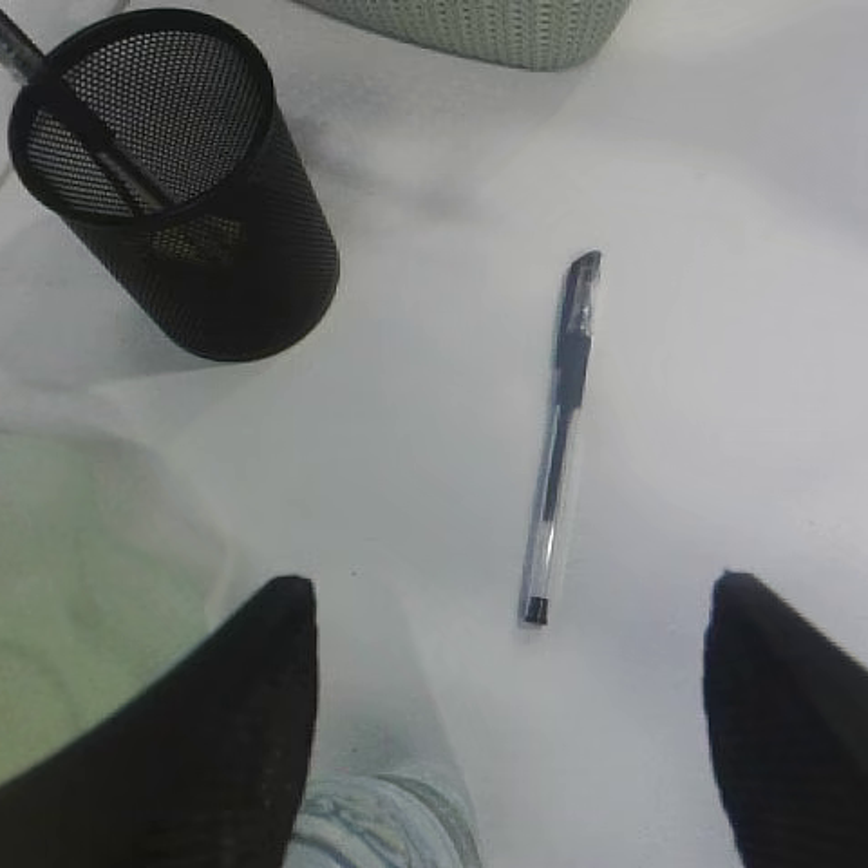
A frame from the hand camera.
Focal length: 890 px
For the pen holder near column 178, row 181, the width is 3 in.
